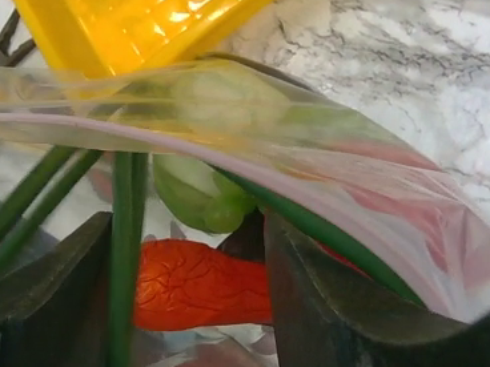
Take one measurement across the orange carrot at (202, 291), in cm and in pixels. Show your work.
Actual size: about 3.7 cm
Edge pixels: (202, 244), (202, 326)
Size in pixels = 326 - 244 = 82 px
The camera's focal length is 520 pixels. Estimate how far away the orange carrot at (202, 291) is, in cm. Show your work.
Distance from the camera = focal length * actual size / size in pixels = 520 * 3.7 / 82 = 23.5 cm
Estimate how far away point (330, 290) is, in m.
0.088
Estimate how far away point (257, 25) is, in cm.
40.3
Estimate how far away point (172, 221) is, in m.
0.420
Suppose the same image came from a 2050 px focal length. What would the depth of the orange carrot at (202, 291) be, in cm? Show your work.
Distance from the camera = focal length * actual size / size in pixels = 2050 * 3.7 / 82 = 92.5 cm
